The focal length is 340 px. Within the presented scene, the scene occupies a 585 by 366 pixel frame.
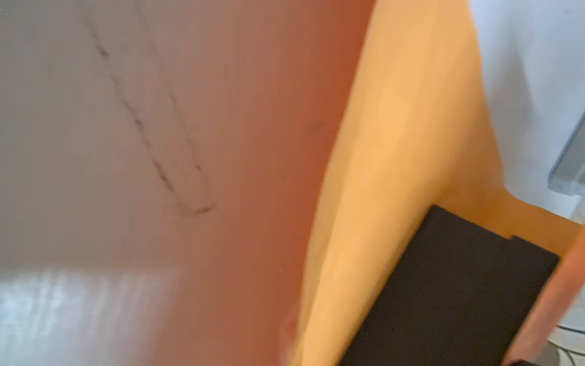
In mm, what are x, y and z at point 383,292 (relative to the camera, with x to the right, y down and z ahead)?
(60, 68, 219)

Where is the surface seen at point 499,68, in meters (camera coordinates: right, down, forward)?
(0.123, -0.063, 0.209)

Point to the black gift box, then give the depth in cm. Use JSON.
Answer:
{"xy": [439, 323], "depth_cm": 19.6}

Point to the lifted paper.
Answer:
(387, 94)

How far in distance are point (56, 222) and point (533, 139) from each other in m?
0.362

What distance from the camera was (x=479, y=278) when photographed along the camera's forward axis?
192 millimetres

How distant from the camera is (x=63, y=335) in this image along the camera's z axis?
9.6cm

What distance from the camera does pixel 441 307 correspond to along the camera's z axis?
19.8cm

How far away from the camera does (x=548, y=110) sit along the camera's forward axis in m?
0.310

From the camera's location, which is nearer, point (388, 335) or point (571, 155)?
point (388, 335)

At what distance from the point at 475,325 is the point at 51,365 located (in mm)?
198

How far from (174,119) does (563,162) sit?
463 millimetres

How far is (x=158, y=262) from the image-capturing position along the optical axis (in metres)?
0.108

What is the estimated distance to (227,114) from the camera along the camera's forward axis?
0.345 ft

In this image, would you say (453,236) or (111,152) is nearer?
(111,152)

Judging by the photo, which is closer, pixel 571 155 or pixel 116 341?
pixel 116 341

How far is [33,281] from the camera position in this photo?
87 mm

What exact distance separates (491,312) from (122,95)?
20.1cm

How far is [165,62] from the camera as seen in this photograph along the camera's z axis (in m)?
0.089
